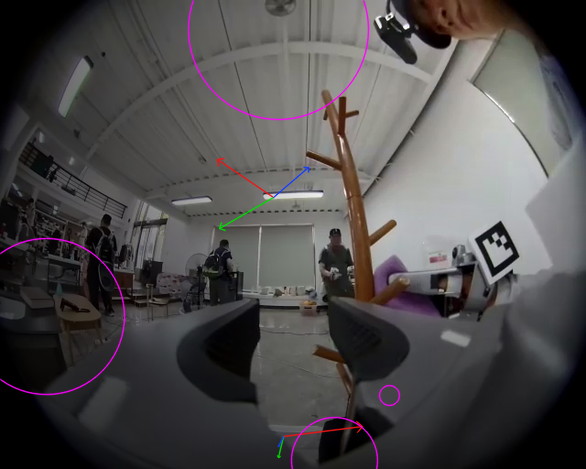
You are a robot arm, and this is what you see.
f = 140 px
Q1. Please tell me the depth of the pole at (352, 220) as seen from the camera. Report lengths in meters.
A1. 0.24 m

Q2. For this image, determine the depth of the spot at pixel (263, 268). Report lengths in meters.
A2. 3.93 m

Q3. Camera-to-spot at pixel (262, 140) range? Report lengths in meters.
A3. 1.74 m

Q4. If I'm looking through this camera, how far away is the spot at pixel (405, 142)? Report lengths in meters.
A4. 1.48 m

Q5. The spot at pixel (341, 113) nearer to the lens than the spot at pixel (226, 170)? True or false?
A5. true

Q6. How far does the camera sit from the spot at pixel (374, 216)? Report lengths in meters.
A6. 2.56 m

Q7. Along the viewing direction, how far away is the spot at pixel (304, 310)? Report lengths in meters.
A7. 2.88 m

